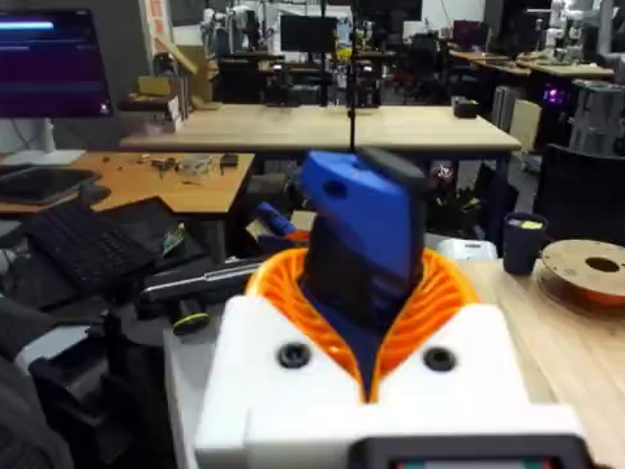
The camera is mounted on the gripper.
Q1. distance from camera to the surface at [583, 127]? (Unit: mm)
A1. Roughly 3329 millimeters from the viewpoint.

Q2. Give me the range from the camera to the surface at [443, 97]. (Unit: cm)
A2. 566.3 centimeters.

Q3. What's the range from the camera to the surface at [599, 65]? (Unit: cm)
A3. Somewhere near 376.7 centimeters.

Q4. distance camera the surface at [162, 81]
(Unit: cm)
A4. About 255.0 centimeters from the camera.

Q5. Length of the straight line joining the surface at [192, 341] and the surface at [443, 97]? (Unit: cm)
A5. Somewhere around 590.0 centimeters.

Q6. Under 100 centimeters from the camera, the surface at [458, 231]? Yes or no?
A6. no

